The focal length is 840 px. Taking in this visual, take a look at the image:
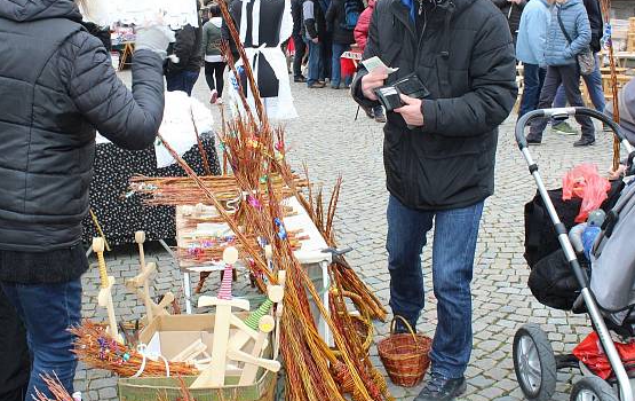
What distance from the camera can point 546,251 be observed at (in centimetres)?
373

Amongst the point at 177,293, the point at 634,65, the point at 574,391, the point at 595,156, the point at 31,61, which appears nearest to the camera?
the point at 31,61

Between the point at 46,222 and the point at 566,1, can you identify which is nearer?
the point at 46,222

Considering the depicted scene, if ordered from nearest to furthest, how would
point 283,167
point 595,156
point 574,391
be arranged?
point 574,391 < point 283,167 < point 595,156

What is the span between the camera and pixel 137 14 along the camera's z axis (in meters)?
13.1

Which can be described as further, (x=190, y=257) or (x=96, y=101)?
(x=190, y=257)

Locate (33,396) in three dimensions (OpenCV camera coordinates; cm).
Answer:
(-93, 65, 279)

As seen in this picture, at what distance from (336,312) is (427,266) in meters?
1.70

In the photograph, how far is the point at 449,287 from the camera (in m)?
3.49

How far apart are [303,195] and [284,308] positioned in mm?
1636

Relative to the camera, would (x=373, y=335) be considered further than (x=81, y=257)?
Yes

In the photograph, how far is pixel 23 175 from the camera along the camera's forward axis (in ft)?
8.77

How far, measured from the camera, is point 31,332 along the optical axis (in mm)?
2915

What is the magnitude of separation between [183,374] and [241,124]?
4.95 feet

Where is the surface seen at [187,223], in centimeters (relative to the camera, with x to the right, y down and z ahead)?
(-64, 11, 414)

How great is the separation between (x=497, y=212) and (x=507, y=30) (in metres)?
3.44

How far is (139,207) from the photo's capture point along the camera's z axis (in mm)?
5609

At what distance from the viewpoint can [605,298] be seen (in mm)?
3080

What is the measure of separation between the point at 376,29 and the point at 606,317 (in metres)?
1.50

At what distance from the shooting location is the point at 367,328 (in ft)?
13.7

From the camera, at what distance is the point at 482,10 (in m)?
3.29

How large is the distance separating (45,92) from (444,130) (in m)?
1.48

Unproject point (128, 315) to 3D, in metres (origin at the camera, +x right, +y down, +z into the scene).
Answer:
(-1.04, 0.64, 4.68)
